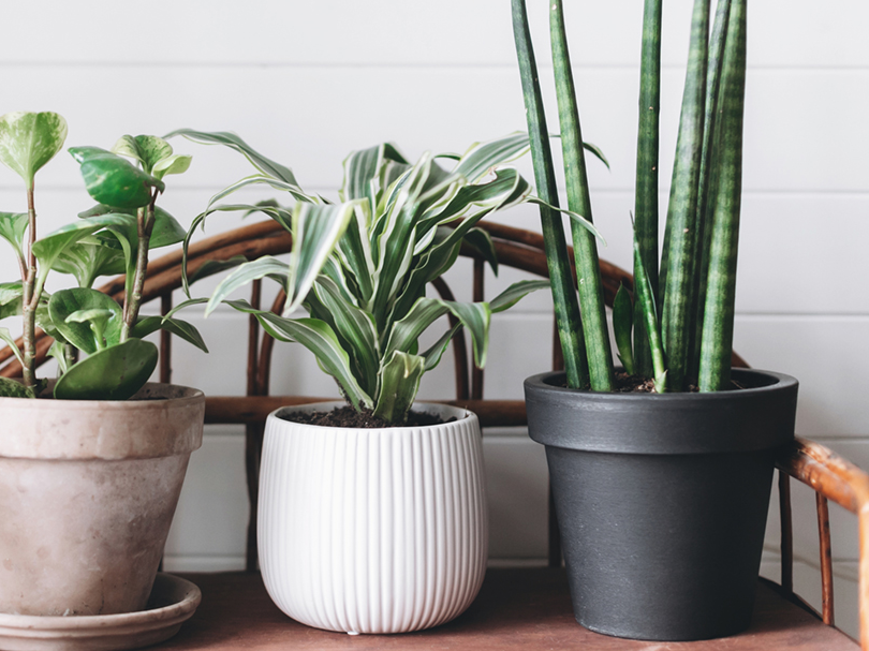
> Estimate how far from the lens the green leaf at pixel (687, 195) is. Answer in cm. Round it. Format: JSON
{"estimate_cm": 62}
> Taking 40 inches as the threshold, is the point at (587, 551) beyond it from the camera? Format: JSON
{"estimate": false}
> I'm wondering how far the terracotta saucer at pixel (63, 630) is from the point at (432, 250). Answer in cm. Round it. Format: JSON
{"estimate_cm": 29}
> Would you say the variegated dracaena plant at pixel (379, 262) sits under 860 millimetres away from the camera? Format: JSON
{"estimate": true}
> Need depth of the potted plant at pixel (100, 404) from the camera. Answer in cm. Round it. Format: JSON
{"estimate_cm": 59}
